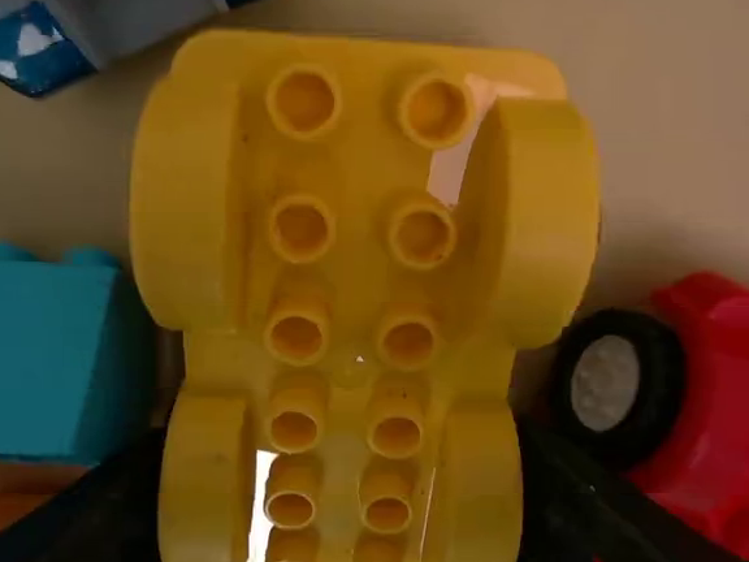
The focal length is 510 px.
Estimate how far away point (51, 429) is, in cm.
7.3
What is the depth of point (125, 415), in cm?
8.8
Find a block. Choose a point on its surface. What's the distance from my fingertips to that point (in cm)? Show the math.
Where the fingertips would meet: pixel (346, 453), depth ≈ 9.5 cm
Block: pixel (13, 357), depth ≈ 7.7 cm
Ahead = object depth - fingertip depth = 7.7 - 9.5 = -1.8 cm
Right of the fingertips ≈ -5.1 cm
Down from the fingertips ≈ -2.1 cm
Distance = sqrt(ahead^2 + right^2 + down^2) = sqrt((-1.8)^2 + (-5.1)^2 + (-2.1)^2) = 5.8 cm
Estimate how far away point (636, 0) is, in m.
0.080
